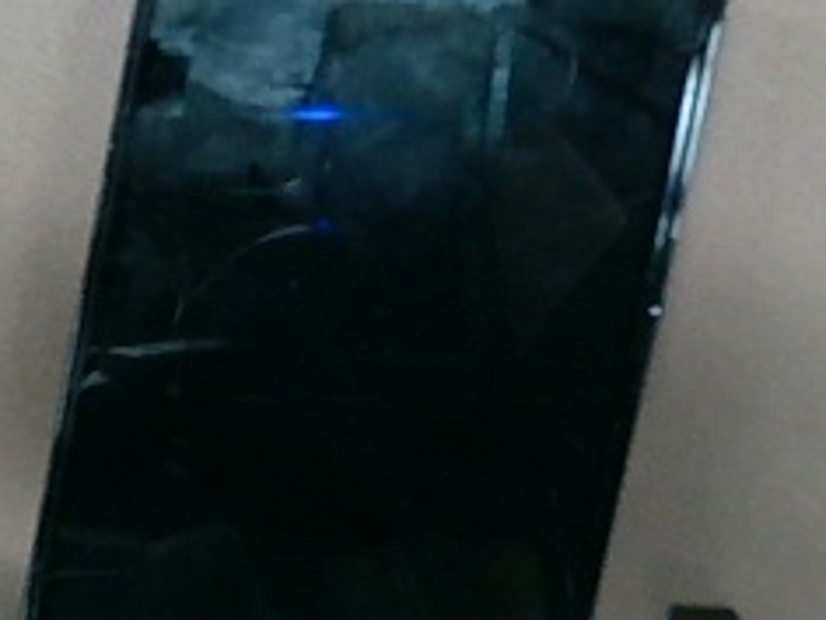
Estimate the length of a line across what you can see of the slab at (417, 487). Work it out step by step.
Real span ≈ 7.1 cm
Endpoints: (63, 419), (610, 524)
Span in the image = √((610 − 63)² + (524 − 419)²) = 557 px
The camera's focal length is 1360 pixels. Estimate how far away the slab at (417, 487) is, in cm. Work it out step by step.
Distance = focal length × real span ÷ span in the image = 1360 × 7.1 ÷ 557 = 17.3 cm
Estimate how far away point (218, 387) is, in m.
0.172
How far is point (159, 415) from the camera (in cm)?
17.2
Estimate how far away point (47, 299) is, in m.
0.177
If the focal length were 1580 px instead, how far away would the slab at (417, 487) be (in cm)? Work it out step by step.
Distance = focal length × real span ÷ span in the image = 1580 × 7.1 ÷ 557 = 20.1 cm
